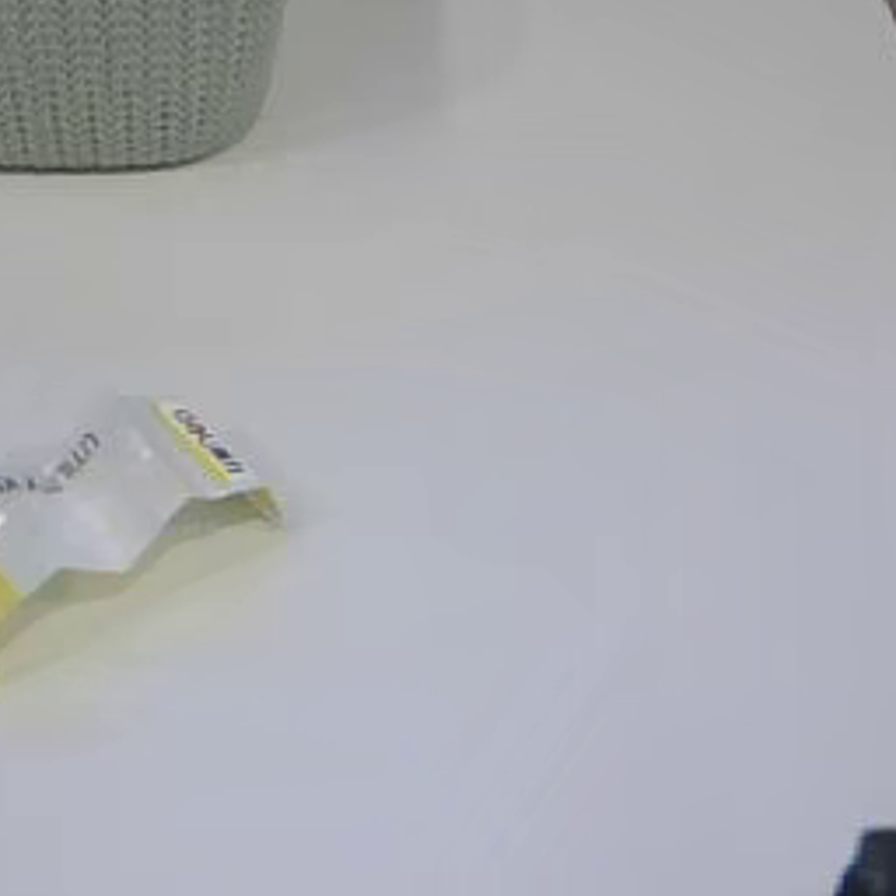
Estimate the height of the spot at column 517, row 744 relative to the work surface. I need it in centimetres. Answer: 0.0 centimetres
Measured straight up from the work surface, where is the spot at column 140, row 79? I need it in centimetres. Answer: 4.0 centimetres
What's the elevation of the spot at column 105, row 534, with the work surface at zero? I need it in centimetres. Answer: 2.2 centimetres
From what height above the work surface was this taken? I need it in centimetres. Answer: 33.7 centimetres
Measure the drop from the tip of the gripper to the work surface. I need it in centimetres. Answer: 22.8 centimetres
